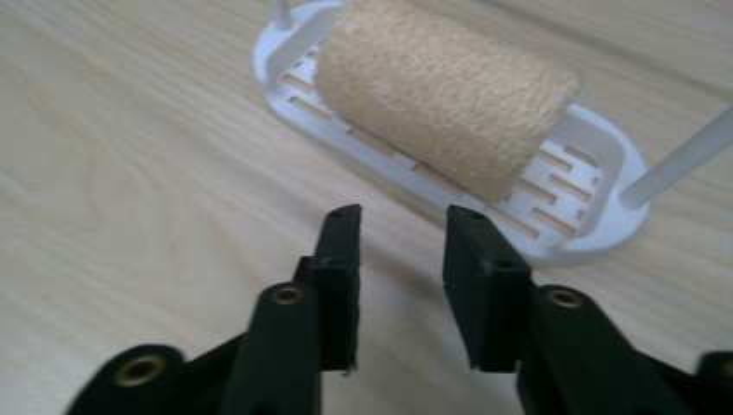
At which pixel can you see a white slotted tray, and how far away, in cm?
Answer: (595, 230), 13cm
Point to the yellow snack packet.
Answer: The camera can't see the yellow snack packet from here.
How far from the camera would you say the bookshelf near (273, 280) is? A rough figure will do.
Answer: I can't spot any bookshelf.
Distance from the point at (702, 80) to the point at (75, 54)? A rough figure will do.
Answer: 30cm.
